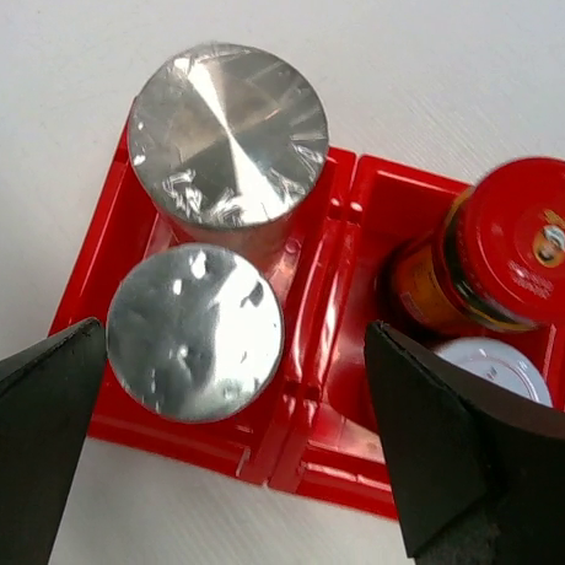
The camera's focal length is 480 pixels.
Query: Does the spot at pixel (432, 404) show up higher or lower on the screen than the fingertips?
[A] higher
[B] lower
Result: B
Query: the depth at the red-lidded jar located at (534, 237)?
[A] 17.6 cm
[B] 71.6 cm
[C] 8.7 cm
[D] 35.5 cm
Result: A
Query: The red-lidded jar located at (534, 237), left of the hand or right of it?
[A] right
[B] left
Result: A
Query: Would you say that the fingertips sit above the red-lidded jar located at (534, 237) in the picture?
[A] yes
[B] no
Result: B
